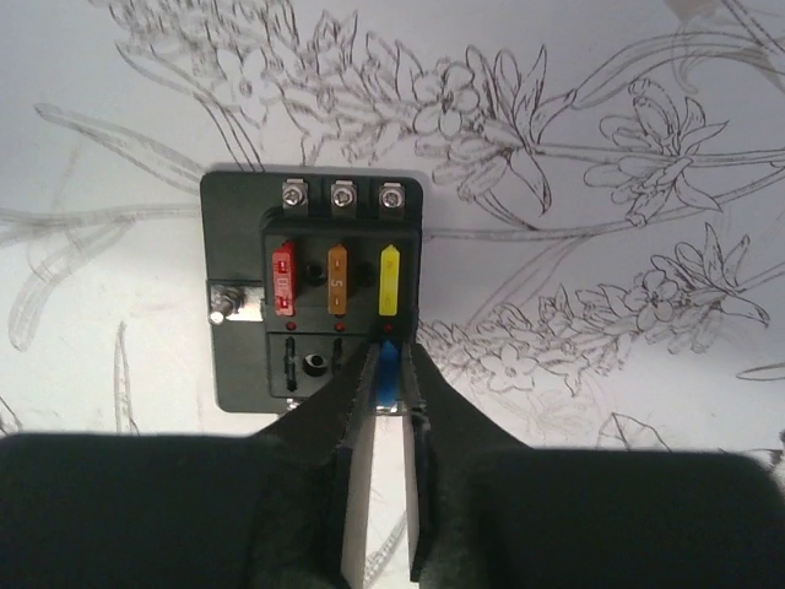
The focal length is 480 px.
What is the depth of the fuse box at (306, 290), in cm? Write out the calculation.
True size ≈ 7.1 cm
Endpoints: (207, 294), (417, 286)
Size in the image = √((417 - 207)² + (294 - 286)²) = 210 px
Depth = focal length · true size / size in the image = 480 · 7.1 / 210 = 16.2 cm
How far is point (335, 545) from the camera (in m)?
0.07
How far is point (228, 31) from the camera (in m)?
0.14
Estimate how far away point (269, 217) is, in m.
0.15
